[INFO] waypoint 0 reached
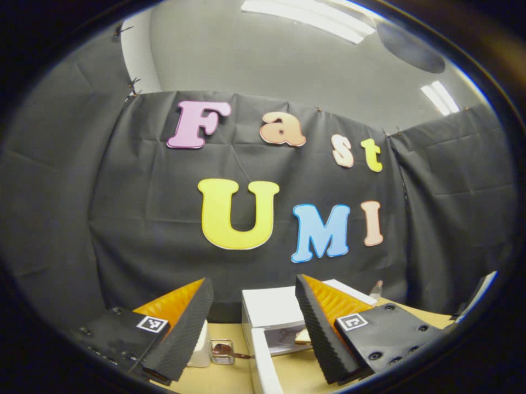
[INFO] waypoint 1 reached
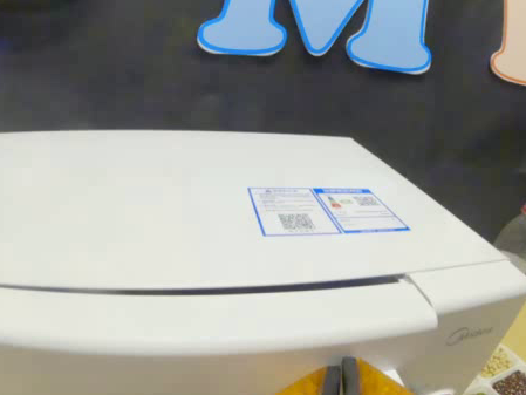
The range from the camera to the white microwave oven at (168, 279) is 15.3 cm.
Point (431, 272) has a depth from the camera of 17.0 cm.
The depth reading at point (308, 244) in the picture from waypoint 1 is 18.8 cm.
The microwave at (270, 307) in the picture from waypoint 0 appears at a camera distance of 46.1 cm.
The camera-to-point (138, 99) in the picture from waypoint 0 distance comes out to 66.7 cm.
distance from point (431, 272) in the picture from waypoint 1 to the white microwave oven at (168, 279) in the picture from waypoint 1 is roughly 12.6 cm
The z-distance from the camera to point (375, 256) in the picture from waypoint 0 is 87.4 cm.
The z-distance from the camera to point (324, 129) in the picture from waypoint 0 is 98.3 cm.
